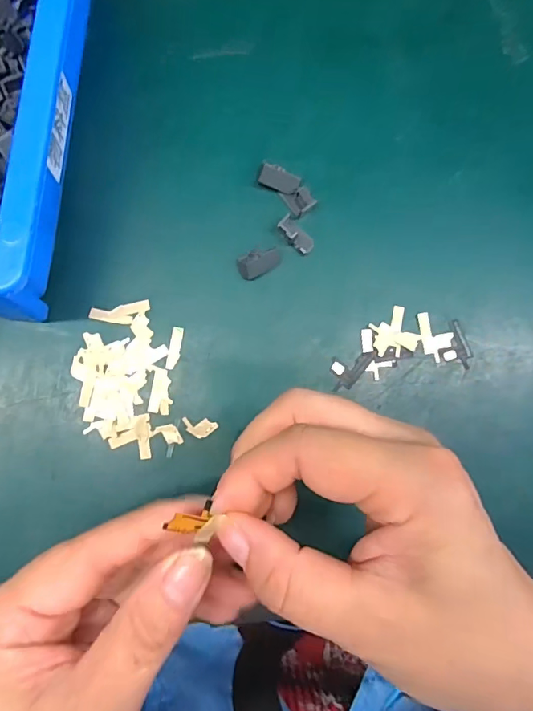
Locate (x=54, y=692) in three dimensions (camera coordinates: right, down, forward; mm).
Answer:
(-60, 95, 134)

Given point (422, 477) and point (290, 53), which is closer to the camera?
point (422, 477)

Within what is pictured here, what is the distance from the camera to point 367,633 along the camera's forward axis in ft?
0.43

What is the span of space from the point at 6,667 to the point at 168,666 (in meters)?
0.20

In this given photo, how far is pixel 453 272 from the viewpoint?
0.25 m

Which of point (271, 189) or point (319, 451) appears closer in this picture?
point (319, 451)

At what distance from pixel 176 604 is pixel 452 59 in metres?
0.30

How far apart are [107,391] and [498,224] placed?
9.02 inches

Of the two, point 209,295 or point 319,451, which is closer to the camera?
point 319,451

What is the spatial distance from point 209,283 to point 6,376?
0.11m

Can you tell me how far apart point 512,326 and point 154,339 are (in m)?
0.19

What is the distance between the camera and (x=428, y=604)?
0.13m

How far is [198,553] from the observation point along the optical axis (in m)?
0.15

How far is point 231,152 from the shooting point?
24.8cm

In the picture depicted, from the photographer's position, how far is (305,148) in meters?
0.25

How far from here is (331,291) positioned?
0.812 feet

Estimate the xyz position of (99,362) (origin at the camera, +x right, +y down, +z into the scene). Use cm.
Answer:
(-8.5, 0.3, 23.3)

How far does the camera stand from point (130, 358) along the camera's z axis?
0.770 feet

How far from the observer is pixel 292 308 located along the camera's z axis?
24.3 centimetres

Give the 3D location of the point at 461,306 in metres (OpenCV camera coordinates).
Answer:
(0.104, -0.027, 0.255)
